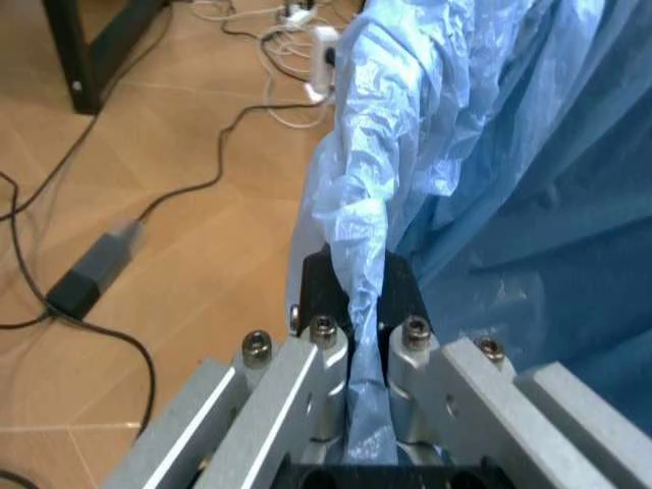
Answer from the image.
[INFO] sensor-to-surface at 377,88 distance: 11.6 centimeters
[INFO] range to the bin at 489,183: 17.4 centimeters
[INFO] camera-nearest of the surface at 524,39 and the surface at 598,253: the surface at 524,39
[INFO] the surface at 485,216 to the bin at 489,183 straight line: 1.4 centimeters
[INFO] distance camera to the surface at 602,205: 16.9 centimeters
[INFO] proximity winner the surface at 265,159 vs the surface at 447,109: the surface at 447,109
